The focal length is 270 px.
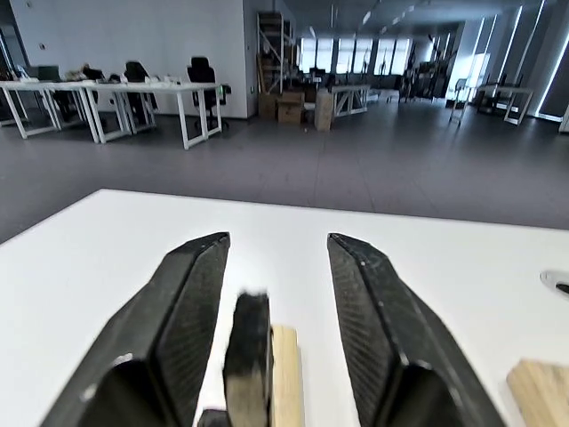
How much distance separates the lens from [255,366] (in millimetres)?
85

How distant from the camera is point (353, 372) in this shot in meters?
0.07

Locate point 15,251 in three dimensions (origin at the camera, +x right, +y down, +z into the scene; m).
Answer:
(-0.377, 0.034, 0.375)

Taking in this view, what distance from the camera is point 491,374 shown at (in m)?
0.23

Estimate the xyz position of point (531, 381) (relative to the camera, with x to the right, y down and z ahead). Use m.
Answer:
(0.181, 0.112, 0.194)

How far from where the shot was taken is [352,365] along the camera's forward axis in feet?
0.23

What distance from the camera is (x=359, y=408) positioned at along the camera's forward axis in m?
0.07

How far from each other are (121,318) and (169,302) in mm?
11

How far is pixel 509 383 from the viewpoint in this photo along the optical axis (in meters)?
0.21

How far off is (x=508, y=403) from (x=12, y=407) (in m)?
0.39

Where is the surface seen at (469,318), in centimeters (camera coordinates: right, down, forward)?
(19.8, 9.7, 28.7)

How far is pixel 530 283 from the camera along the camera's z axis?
0.33 m

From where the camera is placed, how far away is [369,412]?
62 millimetres

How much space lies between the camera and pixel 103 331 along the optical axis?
57 mm
